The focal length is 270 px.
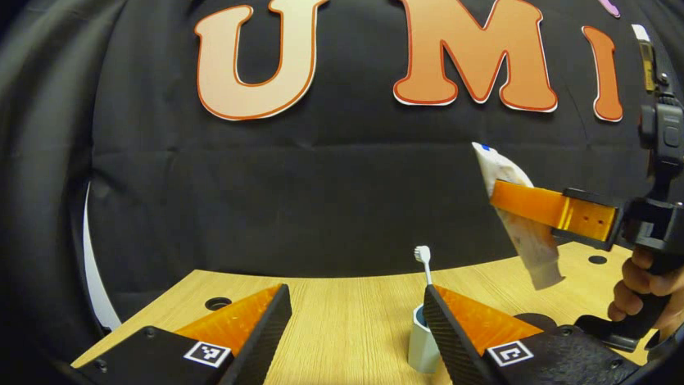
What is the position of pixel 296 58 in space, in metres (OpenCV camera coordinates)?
(-0.094, -0.299, 0.451)

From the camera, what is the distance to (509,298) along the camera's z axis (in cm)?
40.1

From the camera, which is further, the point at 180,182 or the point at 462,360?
the point at 180,182

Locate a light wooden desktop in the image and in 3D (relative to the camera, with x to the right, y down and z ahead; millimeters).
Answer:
[333, 366], at (-14, 285, 298)

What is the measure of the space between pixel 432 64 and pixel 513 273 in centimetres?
55.3

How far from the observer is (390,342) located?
34.6 cm

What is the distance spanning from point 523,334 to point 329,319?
408mm

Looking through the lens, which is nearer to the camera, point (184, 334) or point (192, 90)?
point (184, 334)

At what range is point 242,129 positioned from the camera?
0.496 metres

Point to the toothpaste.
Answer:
(519, 223)

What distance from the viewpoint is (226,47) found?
451 millimetres

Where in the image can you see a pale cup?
(422,349)

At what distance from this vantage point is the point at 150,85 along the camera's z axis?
0.473 meters

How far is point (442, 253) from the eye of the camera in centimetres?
55.6

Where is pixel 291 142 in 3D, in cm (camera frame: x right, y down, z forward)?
(-10.0, -11.1, 49.8)

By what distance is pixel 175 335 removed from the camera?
0.236 feet

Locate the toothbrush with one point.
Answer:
(423, 264)

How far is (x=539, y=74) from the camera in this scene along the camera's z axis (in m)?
0.416

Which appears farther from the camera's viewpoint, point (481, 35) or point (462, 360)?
point (481, 35)

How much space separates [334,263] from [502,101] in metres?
0.543

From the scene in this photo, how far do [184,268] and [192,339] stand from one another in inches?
25.68
